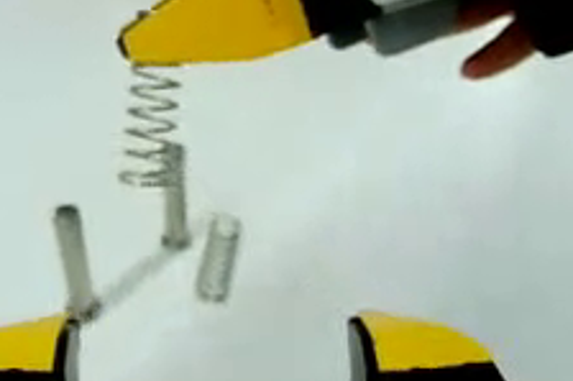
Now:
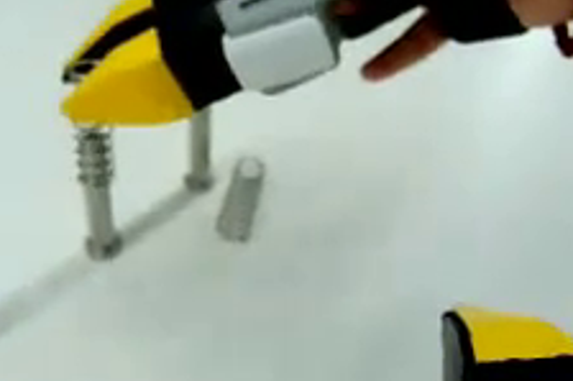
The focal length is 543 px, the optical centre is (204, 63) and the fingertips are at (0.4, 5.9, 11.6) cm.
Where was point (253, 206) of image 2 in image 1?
[230, 264]
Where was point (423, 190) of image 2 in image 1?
[402, 240]
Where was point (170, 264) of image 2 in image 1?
[151, 326]
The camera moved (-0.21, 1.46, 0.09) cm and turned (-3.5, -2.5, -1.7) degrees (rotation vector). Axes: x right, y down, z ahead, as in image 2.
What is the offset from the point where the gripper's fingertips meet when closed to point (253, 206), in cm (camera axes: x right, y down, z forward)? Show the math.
In image 1: (230, 264)
Lens distortion: too large to triangulate
Depth ~ 25.4 cm
Right of the camera ~ 2.4 cm
Down from the camera ~ 6.8 cm
Offset = (right, down, depth) - fingertips = (2.4, 6.8, 25.4) - (0.4, 5.9, 11.6) = (2.0, 0.9, 13.8) cm
If I closed now, would that point be between the fingertips? no
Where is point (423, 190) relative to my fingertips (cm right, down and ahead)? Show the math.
In image 1: (402, 240)
Lens distortion: too large to triangulate
Depth ~ 27.4 cm
Right of the camera ~ 12.0 cm
Down from the camera ~ 6.9 cm
Offset = (right, down, depth) - fingertips = (12.0, 6.9, 27.4) - (0.4, 5.9, 11.6) = (11.6, 1.0, 15.8) cm
If I closed now, would that point be between the fingertips? no
